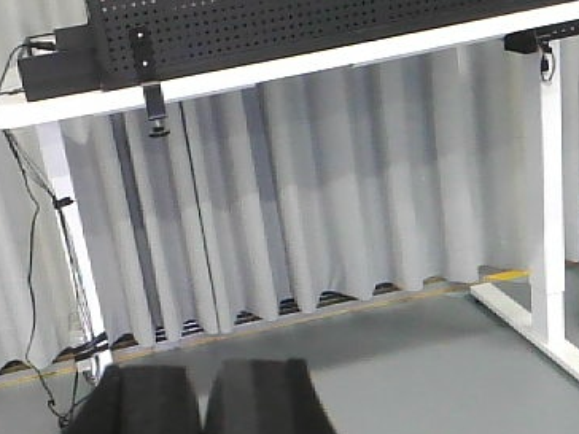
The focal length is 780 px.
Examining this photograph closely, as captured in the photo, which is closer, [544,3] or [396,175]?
[544,3]

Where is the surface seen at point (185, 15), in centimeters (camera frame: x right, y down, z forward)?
(-16.7, -32.4, 124.7)

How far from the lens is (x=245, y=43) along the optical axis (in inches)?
50.79

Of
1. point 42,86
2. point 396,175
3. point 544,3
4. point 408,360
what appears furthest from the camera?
point 396,175

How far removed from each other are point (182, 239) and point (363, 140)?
1.844 feet

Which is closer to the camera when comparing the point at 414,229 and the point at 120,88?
the point at 120,88

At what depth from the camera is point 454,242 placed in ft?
7.565

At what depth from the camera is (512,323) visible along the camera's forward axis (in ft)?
6.817

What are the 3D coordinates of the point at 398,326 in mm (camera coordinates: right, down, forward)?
(290, 296, 2154)

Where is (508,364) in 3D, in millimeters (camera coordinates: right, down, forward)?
(511, 350, 1927)

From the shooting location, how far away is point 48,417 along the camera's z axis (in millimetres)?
1903

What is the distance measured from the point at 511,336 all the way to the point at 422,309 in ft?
0.870

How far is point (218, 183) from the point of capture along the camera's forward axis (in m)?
2.083

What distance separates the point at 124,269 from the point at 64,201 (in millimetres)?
588

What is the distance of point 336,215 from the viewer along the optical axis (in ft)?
7.253

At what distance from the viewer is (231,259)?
2.172m

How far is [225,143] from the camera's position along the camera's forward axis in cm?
205.6

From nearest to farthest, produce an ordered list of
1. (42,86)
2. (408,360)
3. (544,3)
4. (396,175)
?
(42,86) → (544,3) → (408,360) → (396,175)

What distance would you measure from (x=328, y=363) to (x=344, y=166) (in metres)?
0.528

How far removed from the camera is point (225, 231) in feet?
7.007

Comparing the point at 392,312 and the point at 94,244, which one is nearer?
the point at 94,244

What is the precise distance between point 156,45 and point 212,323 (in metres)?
1.092

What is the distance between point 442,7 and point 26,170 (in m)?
1.115
